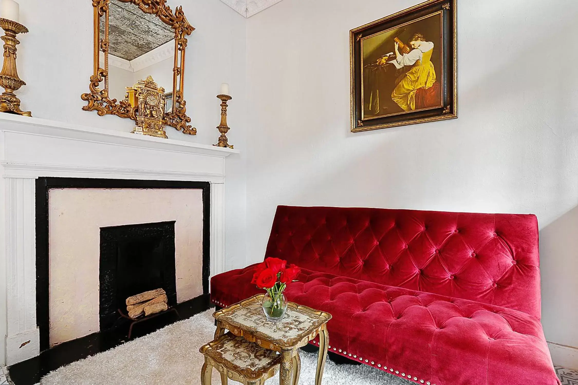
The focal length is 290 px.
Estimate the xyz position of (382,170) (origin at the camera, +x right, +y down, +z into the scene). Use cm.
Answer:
(78, -19, 244)

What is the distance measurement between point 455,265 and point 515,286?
31 centimetres

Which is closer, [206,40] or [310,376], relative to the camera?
[310,376]

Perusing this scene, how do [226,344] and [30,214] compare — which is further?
[30,214]

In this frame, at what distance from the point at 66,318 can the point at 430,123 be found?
3.00m

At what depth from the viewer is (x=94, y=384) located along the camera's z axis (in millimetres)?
1586

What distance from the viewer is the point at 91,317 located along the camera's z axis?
218 cm

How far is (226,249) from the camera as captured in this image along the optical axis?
126 inches

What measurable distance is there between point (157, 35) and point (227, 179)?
1.46 metres

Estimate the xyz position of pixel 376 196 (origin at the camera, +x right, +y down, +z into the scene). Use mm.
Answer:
(741, 38, 2473)

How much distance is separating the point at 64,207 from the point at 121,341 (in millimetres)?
1027

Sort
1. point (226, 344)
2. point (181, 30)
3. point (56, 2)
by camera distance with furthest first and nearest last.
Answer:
point (181, 30) > point (56, 2) > point (226, 344)

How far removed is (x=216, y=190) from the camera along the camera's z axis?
3041mm

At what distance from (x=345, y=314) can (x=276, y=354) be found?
46 cm

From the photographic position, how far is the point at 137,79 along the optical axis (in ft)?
7.98

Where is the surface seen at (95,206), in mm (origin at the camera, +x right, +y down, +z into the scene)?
(-1463, 108, 2209)

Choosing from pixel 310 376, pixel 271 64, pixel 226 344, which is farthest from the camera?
pixel 271 64

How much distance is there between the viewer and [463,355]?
3.95 ft

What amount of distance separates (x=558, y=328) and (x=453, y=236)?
2.67ft

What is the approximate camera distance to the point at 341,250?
90.7 inches

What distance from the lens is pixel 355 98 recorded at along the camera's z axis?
257 centimetres

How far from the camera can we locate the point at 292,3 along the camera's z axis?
3.00 meters

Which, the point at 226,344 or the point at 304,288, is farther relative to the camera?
the point at 304,288
